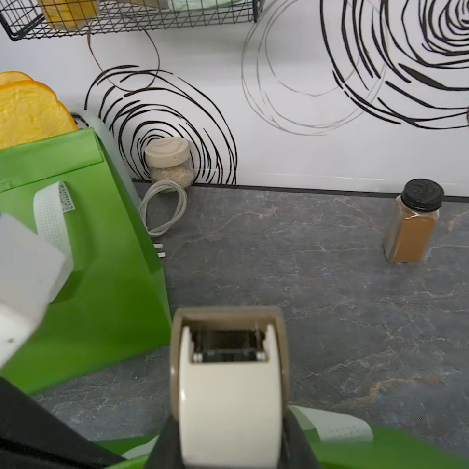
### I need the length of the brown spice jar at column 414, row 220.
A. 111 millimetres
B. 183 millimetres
A. 111 millimetres

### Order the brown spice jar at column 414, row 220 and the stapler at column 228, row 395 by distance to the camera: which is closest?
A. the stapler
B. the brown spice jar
A. the stapler

